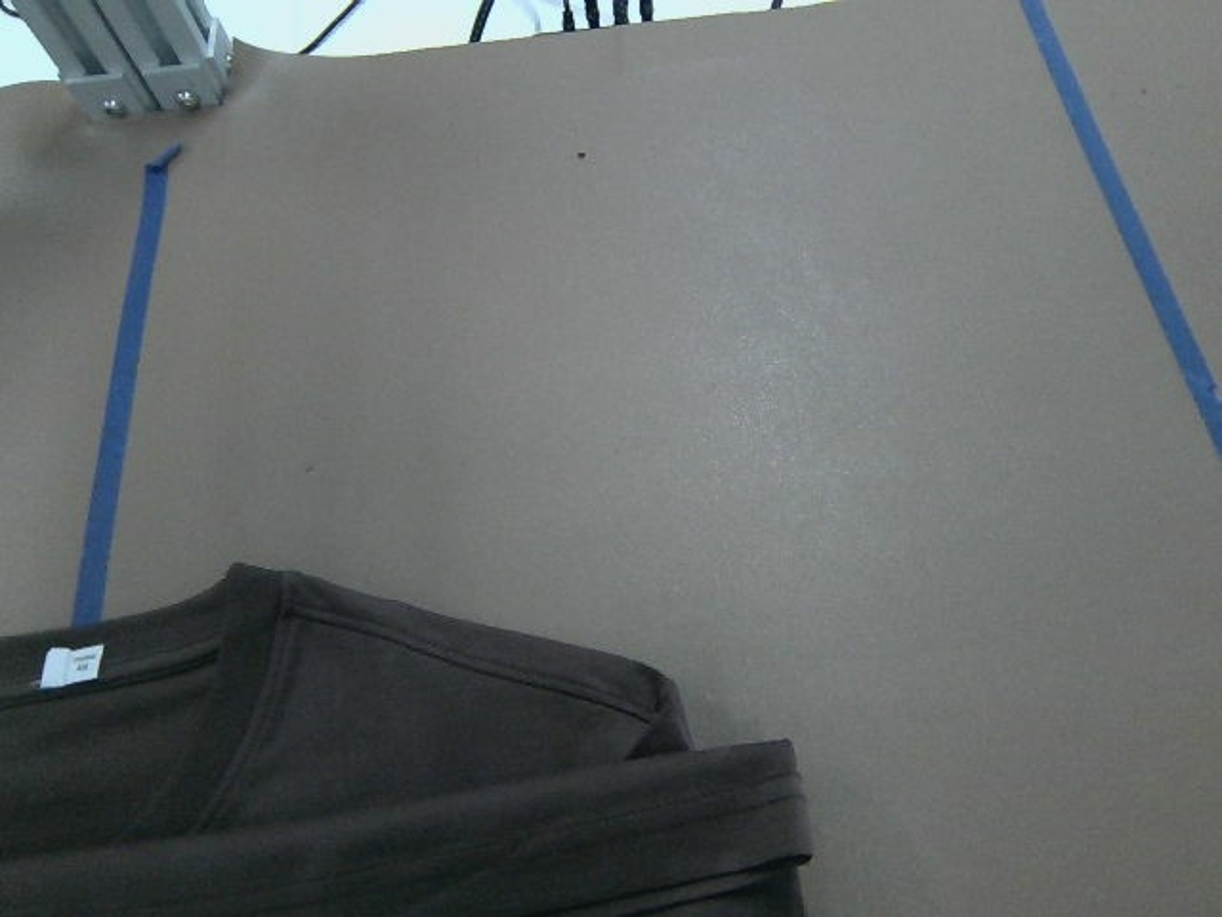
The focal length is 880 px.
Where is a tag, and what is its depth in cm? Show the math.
Location: (65, 667)
Edges: (43, 669), (100, 664)
Size in pixels = √((100 - 43)² + (669 - 664)²) = 57 px
Real size ≈ 1.9 cm
Distance from the camera = focal length × real size / size in pixels = 880 × 1.9 / 57 = 29.3 cm
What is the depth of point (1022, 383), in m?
0.325
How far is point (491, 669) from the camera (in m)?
0.285
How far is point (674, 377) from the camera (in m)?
0.332
